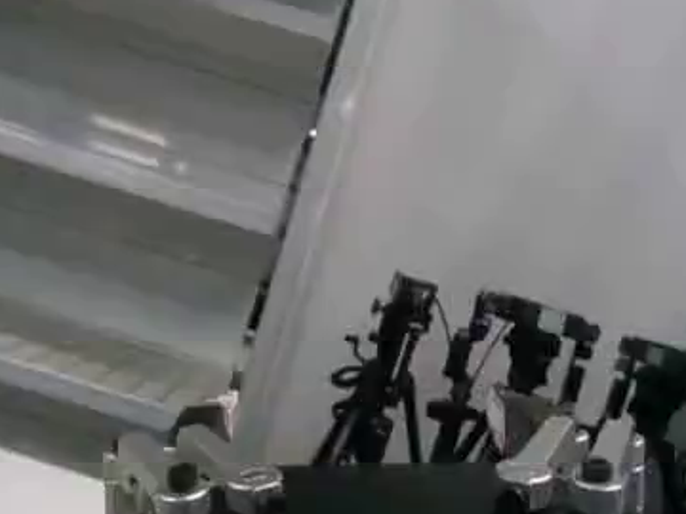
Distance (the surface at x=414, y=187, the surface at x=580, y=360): 0.58 metres
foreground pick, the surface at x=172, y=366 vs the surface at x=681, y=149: the surface at x=172, y=366
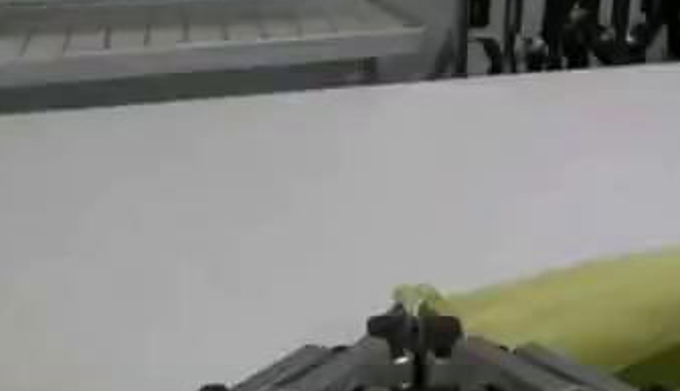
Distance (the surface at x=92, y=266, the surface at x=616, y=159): 0.33 metres
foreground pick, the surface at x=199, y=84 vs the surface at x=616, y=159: the surface at x=616, y=159
